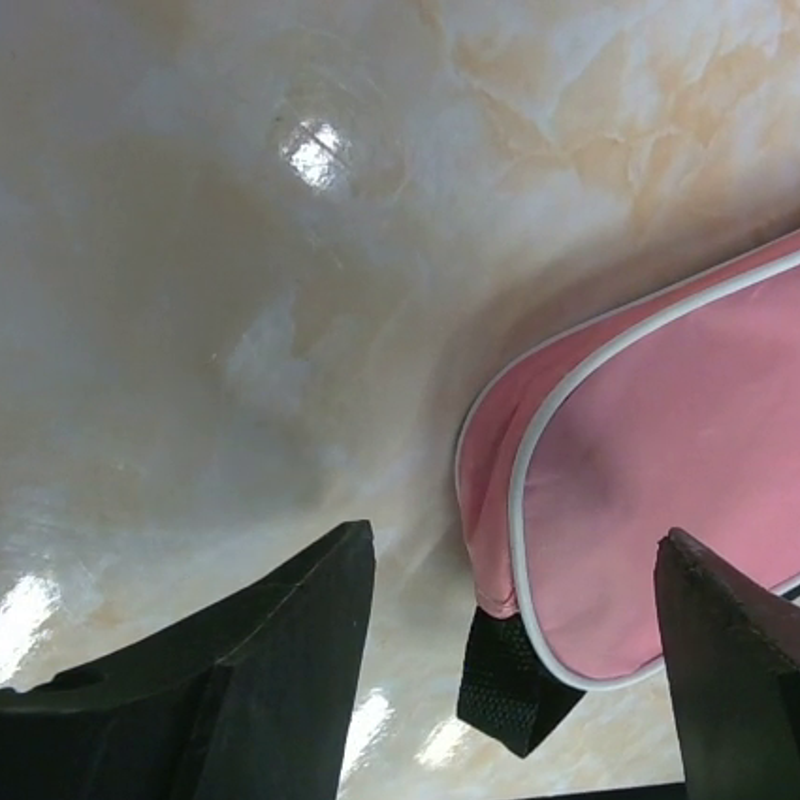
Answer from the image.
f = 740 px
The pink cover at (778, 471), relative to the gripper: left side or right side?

right

